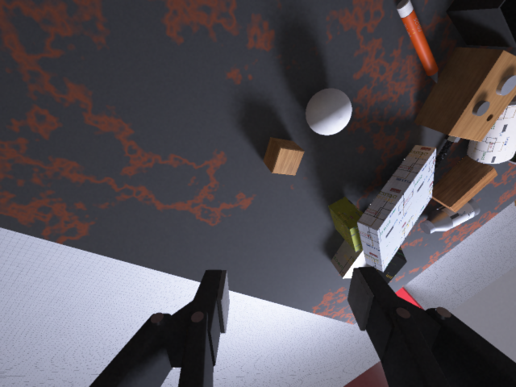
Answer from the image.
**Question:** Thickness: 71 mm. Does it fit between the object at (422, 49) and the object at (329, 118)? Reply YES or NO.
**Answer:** YES

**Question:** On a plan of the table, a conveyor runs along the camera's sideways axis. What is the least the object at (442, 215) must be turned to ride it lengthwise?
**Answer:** 20°

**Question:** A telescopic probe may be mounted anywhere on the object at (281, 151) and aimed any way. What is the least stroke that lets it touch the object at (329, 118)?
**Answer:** 28 mm

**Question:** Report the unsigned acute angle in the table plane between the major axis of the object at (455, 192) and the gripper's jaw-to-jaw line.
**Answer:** 52°

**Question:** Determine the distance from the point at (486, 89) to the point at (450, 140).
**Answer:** 124 mm

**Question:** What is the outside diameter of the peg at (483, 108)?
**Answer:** 20 mm

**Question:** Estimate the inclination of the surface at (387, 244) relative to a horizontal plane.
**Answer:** 24°

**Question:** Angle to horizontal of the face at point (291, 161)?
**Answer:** 0°

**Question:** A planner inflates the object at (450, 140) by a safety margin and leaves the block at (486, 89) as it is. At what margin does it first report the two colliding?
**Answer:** 8 mm

